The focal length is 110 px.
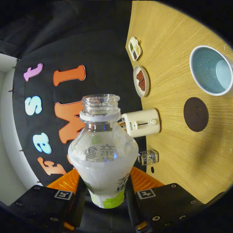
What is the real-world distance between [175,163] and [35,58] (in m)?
1.465

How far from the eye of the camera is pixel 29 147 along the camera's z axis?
753 mm

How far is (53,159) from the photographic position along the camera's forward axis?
2.490 feet

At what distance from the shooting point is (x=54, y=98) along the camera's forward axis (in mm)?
722

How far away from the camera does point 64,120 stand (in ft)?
2.415

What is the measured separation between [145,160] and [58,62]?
1.055m

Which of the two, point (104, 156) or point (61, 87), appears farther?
point (61, 87)

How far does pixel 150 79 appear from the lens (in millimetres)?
448

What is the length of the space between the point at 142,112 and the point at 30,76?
1.078 meters

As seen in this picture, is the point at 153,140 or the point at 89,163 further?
the point at 153,140

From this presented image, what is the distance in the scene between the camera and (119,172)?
74 millimetres

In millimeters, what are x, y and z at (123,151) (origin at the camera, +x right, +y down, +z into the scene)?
(6, 31, 79)

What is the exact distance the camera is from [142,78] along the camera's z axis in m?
0.508

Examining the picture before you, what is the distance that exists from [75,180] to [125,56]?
2.890 feet

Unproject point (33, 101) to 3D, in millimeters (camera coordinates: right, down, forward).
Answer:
(-732, -159, 723)

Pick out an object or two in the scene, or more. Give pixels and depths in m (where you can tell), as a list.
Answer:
- dark coaster (195, 114): 0.233 m
- cup (214, 71)
- desk (219, 155)
- uncapped bottle (102, 151): 0.074 m

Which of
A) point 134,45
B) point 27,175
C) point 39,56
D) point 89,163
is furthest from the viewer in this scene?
point 27,175

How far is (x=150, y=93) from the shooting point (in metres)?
0.490
